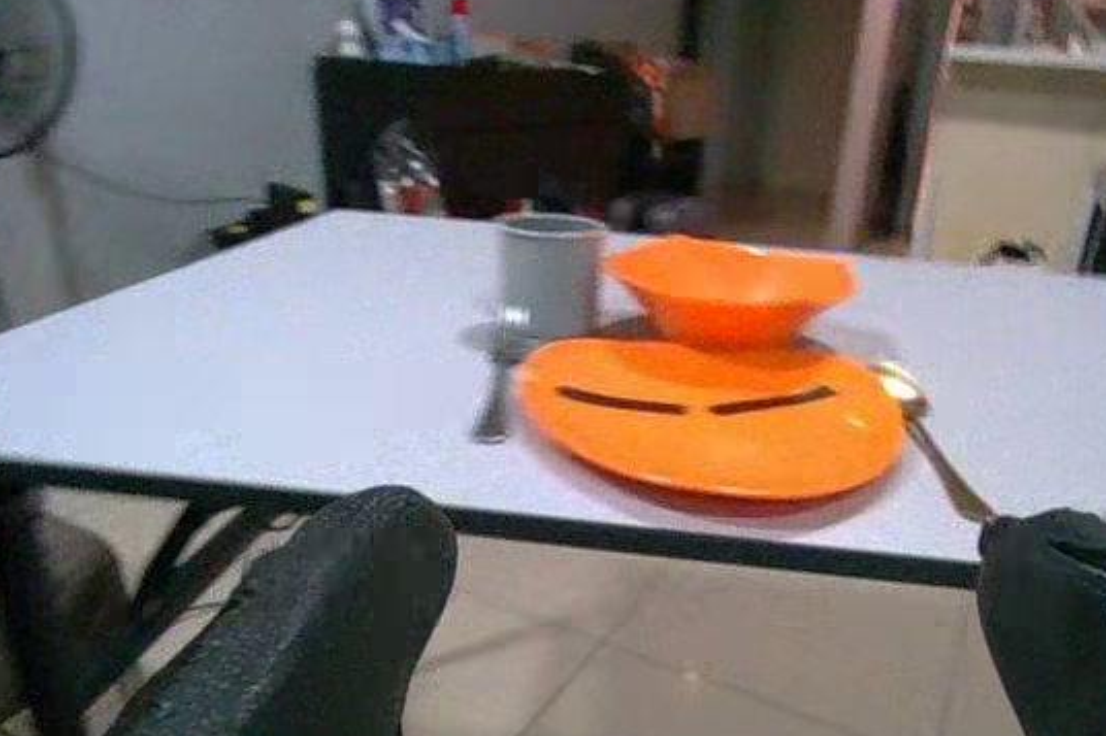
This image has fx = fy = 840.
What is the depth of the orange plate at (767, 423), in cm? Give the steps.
Actual size ≈ 20.6 cm
Edge pixels: (527, 411), (902, 430)
Size in the image = √((902 − 527)² + (430 − 411)²) = 375 px
Depth = focal length × actual size / size in the image = 840 × 20.6 / 375 = 46.1 cm
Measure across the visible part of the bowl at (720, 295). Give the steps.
Actual size ≈ 13.2 cm
Edge pixels: (623, 282), (823, 310)
Size in the image = √((823 − 623)² + (310 − 282)²) = 202 px
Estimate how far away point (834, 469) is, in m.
0.427
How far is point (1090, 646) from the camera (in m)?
0.077
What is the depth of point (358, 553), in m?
0.078
